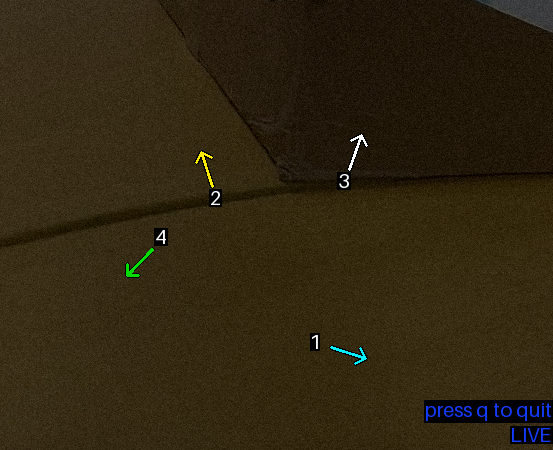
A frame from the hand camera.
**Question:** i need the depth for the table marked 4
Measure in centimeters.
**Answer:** Approximately 14.6 centimeters

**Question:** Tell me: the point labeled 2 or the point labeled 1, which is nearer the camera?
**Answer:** The point labeled 1

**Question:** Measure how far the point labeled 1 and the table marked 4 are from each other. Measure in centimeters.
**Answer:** Approximately 8.0 centimeters

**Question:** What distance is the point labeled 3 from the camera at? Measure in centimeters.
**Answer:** Approximately 17.6 centimeters

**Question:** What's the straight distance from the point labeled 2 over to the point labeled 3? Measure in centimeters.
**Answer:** Approximately 6.9 centimeters

